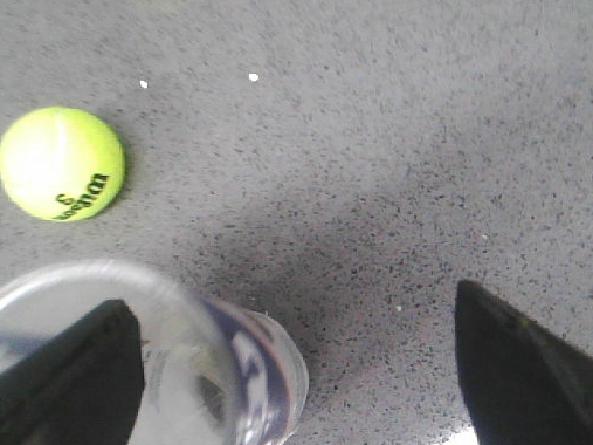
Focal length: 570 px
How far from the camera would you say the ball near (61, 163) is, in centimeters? 31.4 cm
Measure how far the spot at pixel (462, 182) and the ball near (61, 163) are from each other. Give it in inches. 9.1 in
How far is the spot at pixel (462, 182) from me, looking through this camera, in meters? 0.347 m
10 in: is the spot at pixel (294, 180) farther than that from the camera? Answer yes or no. Yes
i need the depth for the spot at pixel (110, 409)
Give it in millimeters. 101 mm
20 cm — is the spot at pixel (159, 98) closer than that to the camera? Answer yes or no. No
